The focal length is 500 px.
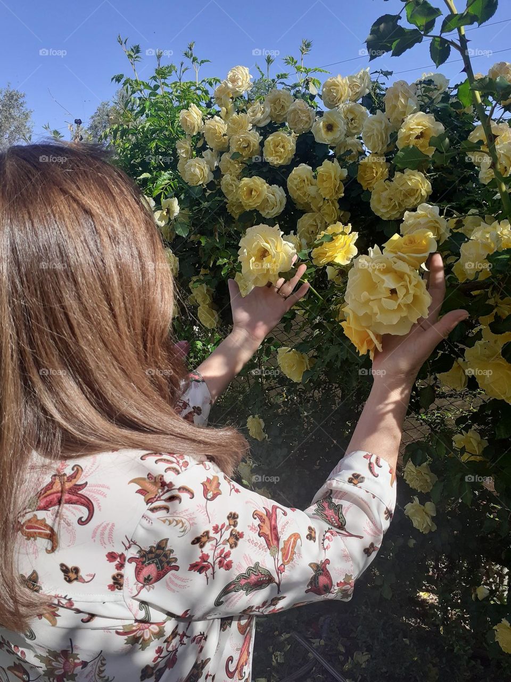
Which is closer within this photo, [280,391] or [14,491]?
[14,491]

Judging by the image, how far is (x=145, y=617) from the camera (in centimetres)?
80

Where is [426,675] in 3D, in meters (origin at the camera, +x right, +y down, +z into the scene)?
(0.65, 1.26, 1.89)

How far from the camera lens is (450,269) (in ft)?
4.27

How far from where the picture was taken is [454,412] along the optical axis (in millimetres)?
1711

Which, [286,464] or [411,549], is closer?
[411,549]

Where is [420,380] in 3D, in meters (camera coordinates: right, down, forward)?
(0.49, 0.12, 1.47)

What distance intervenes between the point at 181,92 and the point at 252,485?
215cm

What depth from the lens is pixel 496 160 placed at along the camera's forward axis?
108 centimetres

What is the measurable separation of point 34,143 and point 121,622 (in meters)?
0.89

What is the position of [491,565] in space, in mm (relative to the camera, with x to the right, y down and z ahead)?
(812, 774, 1730)

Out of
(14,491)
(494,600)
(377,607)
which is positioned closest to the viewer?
(14,491)

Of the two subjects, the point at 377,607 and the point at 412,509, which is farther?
the point at 377,607

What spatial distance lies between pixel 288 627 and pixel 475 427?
4.66 ft

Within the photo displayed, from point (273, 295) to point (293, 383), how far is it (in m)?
0.81

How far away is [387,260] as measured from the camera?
94 cm

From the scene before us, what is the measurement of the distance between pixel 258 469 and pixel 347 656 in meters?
0.85

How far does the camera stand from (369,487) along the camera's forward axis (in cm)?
94

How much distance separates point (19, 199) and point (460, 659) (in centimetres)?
203

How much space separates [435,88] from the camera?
5.40ft

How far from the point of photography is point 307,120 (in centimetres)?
183

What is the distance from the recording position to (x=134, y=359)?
2.98 feet

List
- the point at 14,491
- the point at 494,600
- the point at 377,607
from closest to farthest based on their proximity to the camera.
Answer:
the point at 14,491 → the point at 494,600 → the point at 377,607
